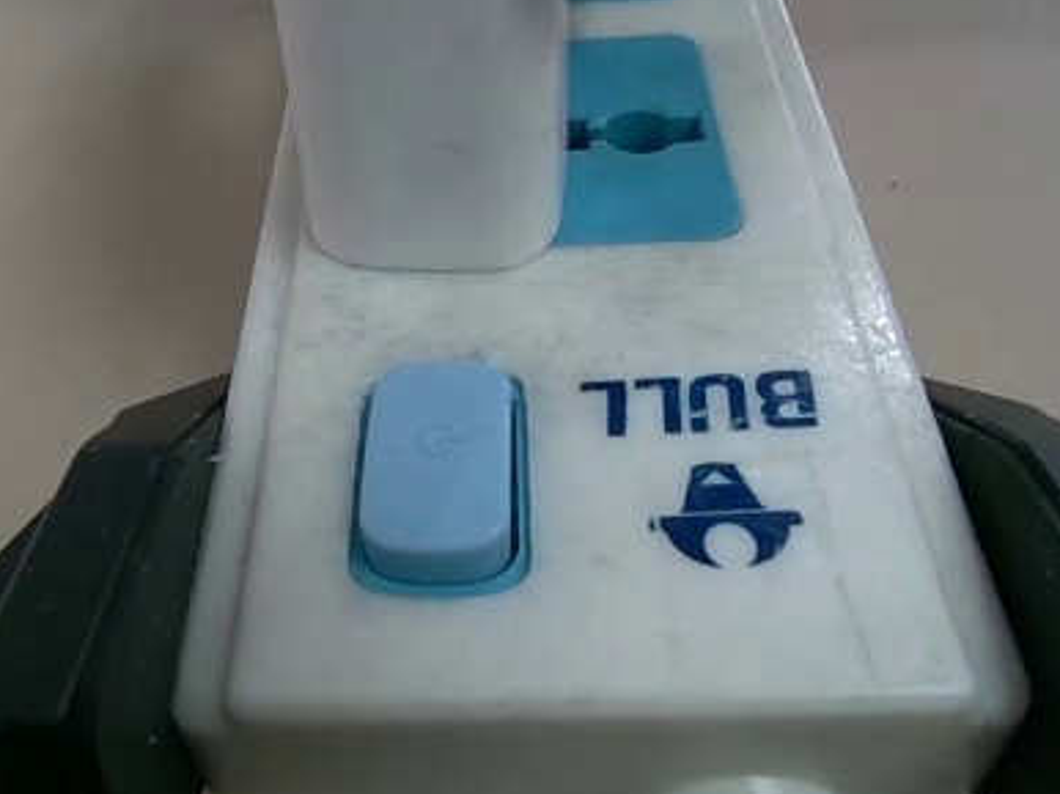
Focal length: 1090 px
In this image, the depth of the soft-cornered light blue switch is roughly 7.9 cm.
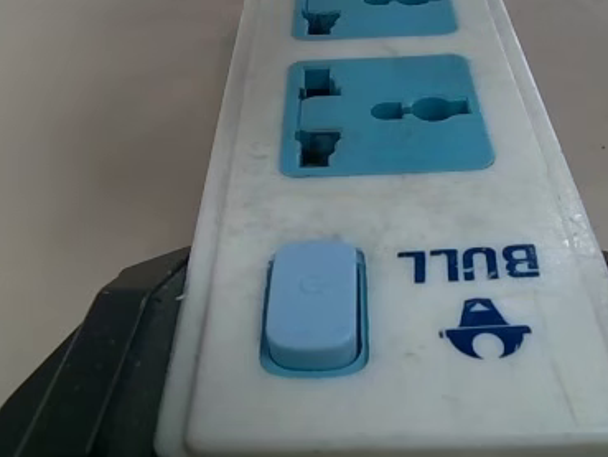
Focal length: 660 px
In this image, the depth of the switch is roughly 7.6 cm.
